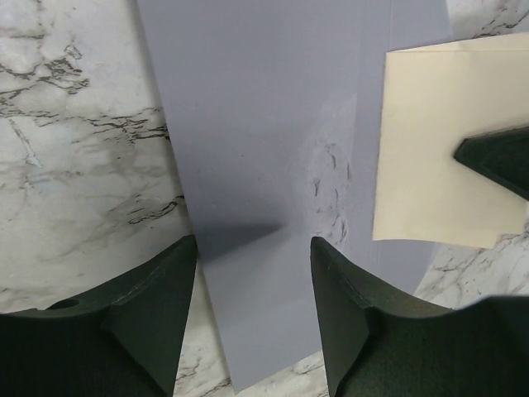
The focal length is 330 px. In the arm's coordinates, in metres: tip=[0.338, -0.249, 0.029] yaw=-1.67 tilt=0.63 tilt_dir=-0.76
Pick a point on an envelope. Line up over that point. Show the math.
Envelope: pixel (438, 99)
Where the gripper would land: (243, 232)
Gap right in the image: about 0.104 m
Gap up in the image: about 0.061 m
Image right, in the arm's axes = (cos(yaw), sin(yaw)) = (cos(-1.67), sin(-1.67)) = (-0.099, -0.995)
Image up, in the arm's axes = (-sin(yaw), cos(yaw)) = (0.995, -0.099)
Move = gap right * image right + gap up * image up = 0.104 * (-0.099, -0.995) + 0.061 * (0.995, -0.099) = (0.050, -0.110) m
New position = tip + move = (0.338, -0.249) + (0.050, -0.110) = (0.388, -0.359) m
Distance to move = sqrt(0.050^2 + (-0.110)^2) = 0.121 m
Lined up already (within 0.02 m)? 0.121 >= 0.02, so no
